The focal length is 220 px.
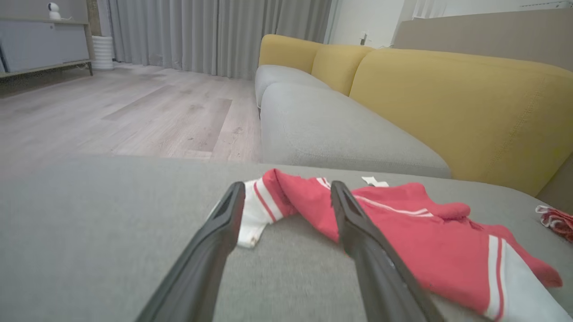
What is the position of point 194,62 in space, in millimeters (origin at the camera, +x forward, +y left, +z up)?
(3250, 1389, 1635)

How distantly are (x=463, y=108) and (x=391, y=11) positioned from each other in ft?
4.765

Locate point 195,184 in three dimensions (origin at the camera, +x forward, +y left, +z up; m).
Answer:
(0.311, 0.130, -0.020)

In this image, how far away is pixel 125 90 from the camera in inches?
76.43

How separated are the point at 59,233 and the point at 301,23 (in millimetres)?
3785

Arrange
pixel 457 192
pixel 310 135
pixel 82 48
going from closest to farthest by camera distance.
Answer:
1. pixel 457 192
2. pixel 310 135
3. pixel 82 48

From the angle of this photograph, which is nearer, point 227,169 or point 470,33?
point 227,169

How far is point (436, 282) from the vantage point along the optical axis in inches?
8.01

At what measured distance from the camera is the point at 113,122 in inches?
51.84

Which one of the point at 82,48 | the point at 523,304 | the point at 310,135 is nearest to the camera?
the point at 523,304

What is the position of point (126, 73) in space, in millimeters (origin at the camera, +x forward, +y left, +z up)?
(2542, 1911, 1171)

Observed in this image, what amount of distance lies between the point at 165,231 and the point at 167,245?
0.020 metres

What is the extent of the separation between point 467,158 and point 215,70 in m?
3.489

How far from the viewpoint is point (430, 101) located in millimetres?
853

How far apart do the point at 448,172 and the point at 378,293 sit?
2.628 feet

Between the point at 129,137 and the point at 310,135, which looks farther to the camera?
the point at 129,137

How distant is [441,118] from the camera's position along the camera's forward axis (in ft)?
2.609

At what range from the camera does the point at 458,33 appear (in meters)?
1.103

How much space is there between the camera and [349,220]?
81 millimetres

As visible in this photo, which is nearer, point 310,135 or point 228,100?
point 310,135

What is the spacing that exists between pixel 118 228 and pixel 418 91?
109.9 cm

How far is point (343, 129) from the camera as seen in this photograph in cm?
70.7

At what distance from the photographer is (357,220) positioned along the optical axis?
0.080 metres
